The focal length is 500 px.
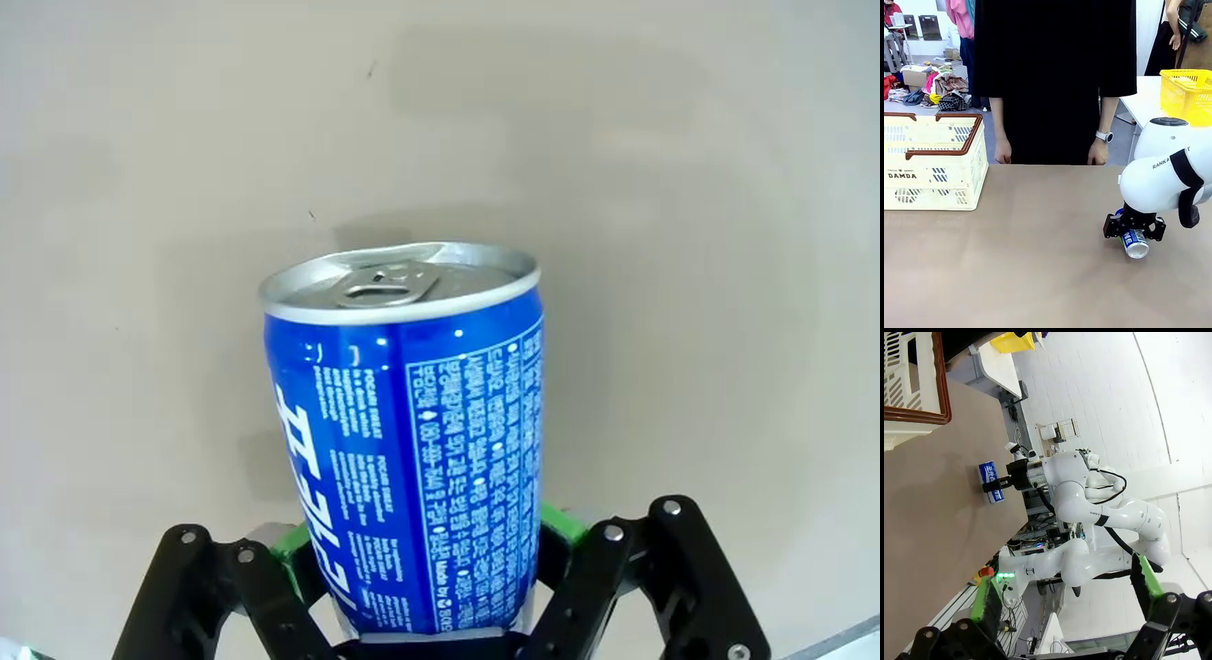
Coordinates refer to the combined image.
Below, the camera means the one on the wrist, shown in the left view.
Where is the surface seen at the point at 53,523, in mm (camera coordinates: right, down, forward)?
(-184, 88, 173)

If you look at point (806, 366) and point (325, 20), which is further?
point (806, 366)

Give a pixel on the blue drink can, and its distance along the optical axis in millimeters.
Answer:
[407,441], 78 millimeters

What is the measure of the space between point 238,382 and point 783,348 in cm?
17.6

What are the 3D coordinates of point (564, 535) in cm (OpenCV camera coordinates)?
(2.8, 4.4, 10.3)

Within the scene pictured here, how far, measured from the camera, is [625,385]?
5.60 inches

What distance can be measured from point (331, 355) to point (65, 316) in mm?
123

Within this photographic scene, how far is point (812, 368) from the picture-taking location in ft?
0.463

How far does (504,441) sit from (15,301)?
0.170 meters

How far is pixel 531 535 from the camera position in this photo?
0.320 feet

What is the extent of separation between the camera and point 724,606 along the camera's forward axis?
73 mm

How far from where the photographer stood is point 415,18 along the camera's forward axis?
0.103 m

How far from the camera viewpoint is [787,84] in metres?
0.105

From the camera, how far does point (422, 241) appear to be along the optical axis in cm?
12.5

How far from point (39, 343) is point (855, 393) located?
306 mm

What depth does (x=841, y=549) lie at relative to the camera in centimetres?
18.5

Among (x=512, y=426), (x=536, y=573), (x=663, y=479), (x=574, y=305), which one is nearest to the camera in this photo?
(x=512, y=426)

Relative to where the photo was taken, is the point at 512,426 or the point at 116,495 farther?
the point at 116,495
